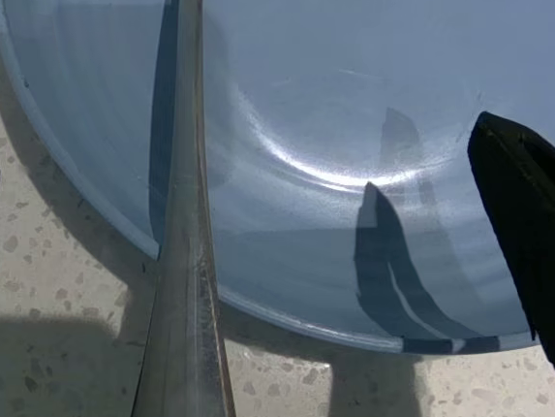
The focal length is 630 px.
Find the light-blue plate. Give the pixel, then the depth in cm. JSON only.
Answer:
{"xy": [428, 21], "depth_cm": 17.8}

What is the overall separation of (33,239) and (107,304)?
0.025m

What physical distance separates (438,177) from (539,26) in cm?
5.4

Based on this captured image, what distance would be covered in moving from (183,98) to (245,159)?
27 mm

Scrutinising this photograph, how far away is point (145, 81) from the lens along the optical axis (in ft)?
0.519

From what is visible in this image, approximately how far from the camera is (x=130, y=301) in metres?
0.150

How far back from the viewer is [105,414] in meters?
0.143

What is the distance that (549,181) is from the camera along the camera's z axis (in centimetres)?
11.6

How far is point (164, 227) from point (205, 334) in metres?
0.027

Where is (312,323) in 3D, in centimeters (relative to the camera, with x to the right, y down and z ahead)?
(0.6, 2.3, 12.8)

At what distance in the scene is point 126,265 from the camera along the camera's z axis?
0.152m

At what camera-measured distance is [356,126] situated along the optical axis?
16.7cm

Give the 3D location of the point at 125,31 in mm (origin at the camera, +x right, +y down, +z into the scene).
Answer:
(-41, -47, 160)

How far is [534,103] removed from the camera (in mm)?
176

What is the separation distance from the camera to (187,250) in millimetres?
122

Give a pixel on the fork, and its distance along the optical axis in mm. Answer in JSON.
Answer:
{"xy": [185, 214], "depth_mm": 126}
